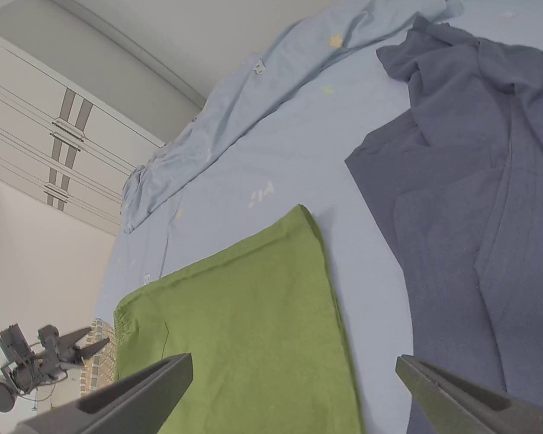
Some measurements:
Q: How far back from the lens is the spot at (182, 108), in inches? Return JSON.
A: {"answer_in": 55.2}
Q: How far into the scene is the spot at (393, 299), counting from the camera, in inches? Return JSON.
A: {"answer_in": 5.9}
Q: Now determine: the spot at (193, 165) or the spot at (193, 334), which is farther from the camera? Return JSON.
A: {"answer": "spot at (193, 165)"}
Q: Estimate how far the spot at (393, 299) lies from the spot at (376, 103) in the physical scene. [inches] Return JSON.
A: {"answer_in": 10.0}
Q: distance camera the spot at (376, 103)
[inches] Return JSON.
A: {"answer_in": 10.7}
